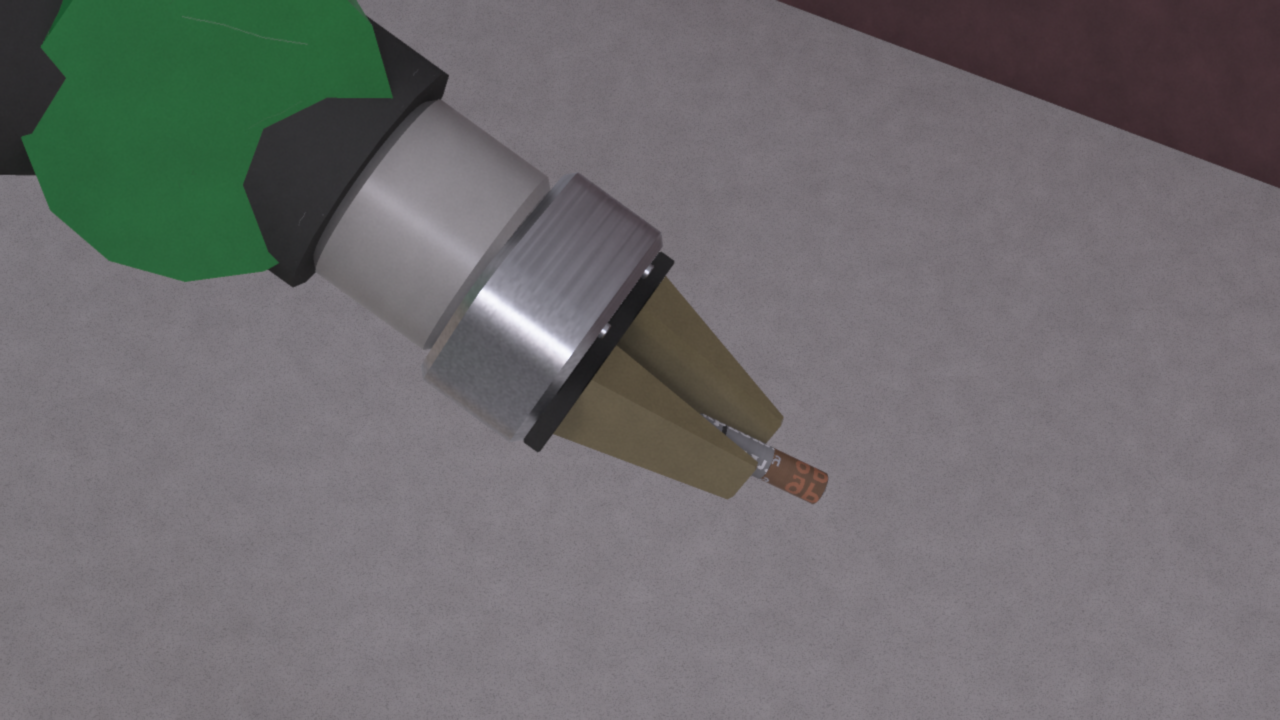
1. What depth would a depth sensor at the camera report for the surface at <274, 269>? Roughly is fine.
0.7 m or so.
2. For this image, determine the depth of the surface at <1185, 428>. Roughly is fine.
Around 2.3 m.
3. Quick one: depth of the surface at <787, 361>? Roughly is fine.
Somewhere near 2.4 m.
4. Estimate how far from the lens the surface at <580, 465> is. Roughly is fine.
2.2 m or so.
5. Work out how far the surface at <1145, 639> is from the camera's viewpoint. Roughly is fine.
It's about 2.0 m away.
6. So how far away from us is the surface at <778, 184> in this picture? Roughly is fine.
The surface at <778, 184> sits about 2.7 m away.
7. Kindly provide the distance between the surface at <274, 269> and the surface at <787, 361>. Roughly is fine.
It comes to 1.7 m.
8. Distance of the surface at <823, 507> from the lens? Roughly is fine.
The depth is 2.1 m.
